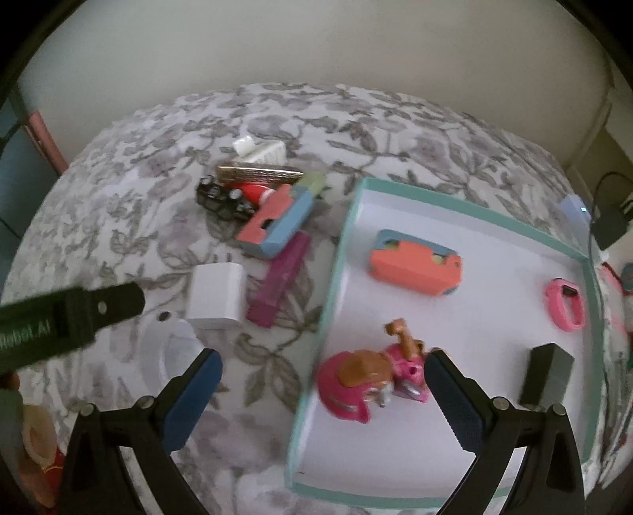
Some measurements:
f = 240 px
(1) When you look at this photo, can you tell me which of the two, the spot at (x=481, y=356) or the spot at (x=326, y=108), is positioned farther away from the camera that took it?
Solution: the spot at (x=326, y=108)
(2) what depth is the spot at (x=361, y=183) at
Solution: 18.6 centimeters
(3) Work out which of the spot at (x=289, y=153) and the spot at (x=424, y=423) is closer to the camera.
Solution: the spot at (x=424, y=423)
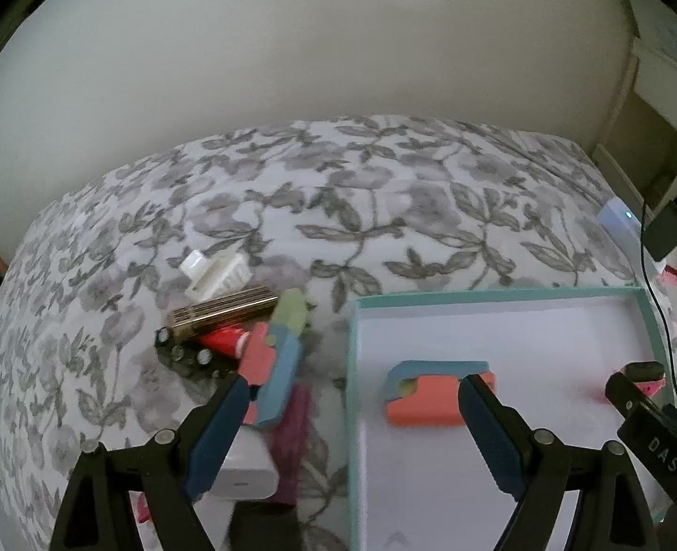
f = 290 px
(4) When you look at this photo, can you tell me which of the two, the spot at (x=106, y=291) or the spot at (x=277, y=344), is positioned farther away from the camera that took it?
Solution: the spot at (x=106, y=291)
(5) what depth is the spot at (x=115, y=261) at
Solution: 25.8 centimeters
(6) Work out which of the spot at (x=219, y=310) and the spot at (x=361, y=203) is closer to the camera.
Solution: the spot at (x=219, y=310)
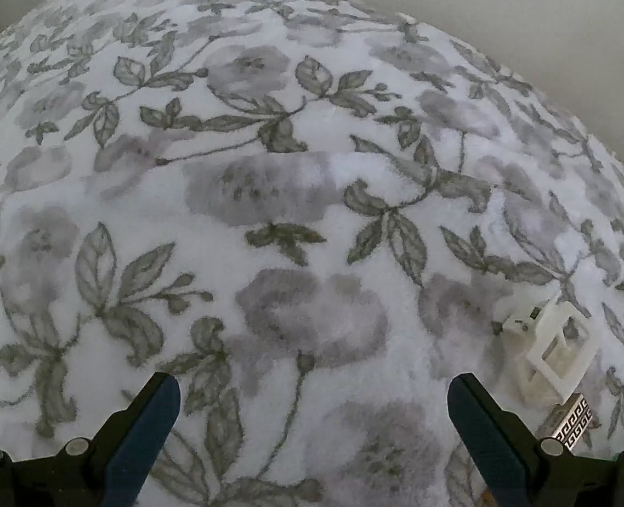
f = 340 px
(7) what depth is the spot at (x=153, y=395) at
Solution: 8.5 centimeters
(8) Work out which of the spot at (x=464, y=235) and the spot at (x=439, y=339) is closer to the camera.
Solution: the spot at (x=439, y=339)
